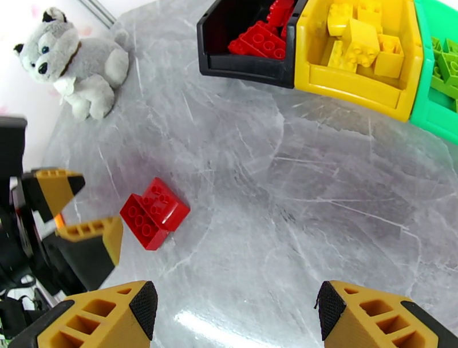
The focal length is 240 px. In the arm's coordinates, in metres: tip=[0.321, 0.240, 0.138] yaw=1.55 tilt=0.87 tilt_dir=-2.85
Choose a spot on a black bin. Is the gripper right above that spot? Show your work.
Black bin: pixel (228, 18)
Where the gripper would land: (287, 273)
Offset right in the image: about -0.037 m
Offset up in the image: about 0.297 m
Image right, in the arm's axes = (cos(yaw), sin(yaw)) = (cos(1.55), sin(1.55)) = (0.021, 1.000)
Image up, in the arm's axes = (-sin(yaw), cos(yaw)) = (-1.000, 0.021)
Move = offset right * image right + offset up * image up = -0.037 * (0.021, 1.000) + 0.297 * (-1.000, 0.021) = (-0.298, -0.031) m
Target = tip + move = (0.321, 0.240) + (-0.298, -0.031) = (0.023, 0.209) m
Distance to move = sqrt((-0.298)^2 + (-0.031)^2) = 0.300 m
Lined up (within 0.02 m)? 0.300 >= 0.02, so no
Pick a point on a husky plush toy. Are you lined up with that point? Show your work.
Husky plush toy: pixel (85, 69)
Where the gripper would land: (287, 273)
Offset right in the image: about -0.274 m
Offset up in the image: about 0.280 m
Image right, in the arm's axes = (cos(yaw), sin(yaw)) = (cos(1.55), sin(1.55)) = (0.021, 1.000)
Image up, in the arm's axes = (-sin(yaw), cos(yaw)) = (-1.000, 0.021)
Move = offset right * image right + offset up * image up = -0.274 * (0.021, 1.000) + 0.280 * (-1.000, 0.021) = (-0.286, -0.268) m
Target = tip + move = (0.321, 0.240) + (-0.286, -0.268) = (0.035, -0.028) m
Distance to move = sqrt((-0.286)^2 + (-0.268)^2) = 0.392 m
Lined up (within 0.02 m)? 0.392 >= 0.02, so no
